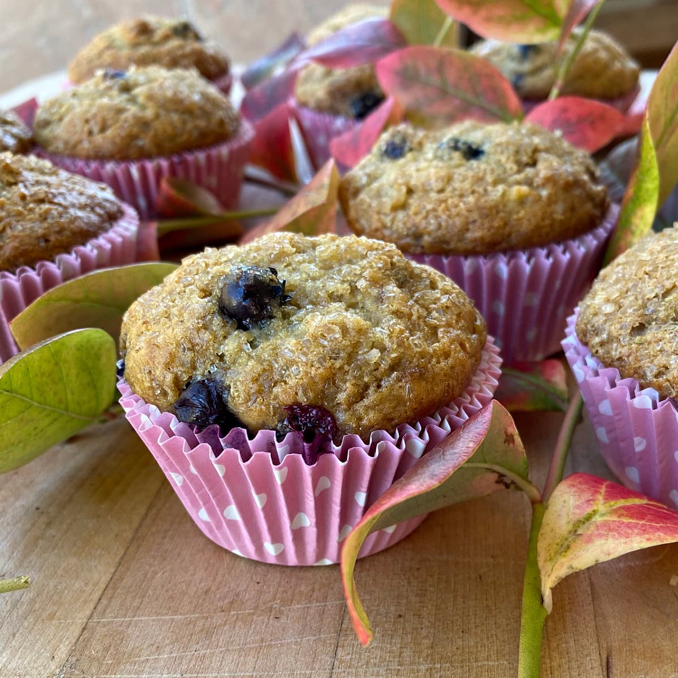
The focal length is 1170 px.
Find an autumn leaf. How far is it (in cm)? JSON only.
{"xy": [440, 487], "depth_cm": 21.1}
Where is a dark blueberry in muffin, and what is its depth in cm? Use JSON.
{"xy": [251, 295], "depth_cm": 21.6}
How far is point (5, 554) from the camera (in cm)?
23.6
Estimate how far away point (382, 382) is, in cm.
21.3
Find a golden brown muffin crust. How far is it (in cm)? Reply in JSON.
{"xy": [311, 338], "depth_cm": 21.3}
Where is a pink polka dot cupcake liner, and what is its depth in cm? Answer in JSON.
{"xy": [294, 476], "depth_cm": 21.4}
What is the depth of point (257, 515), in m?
0.225
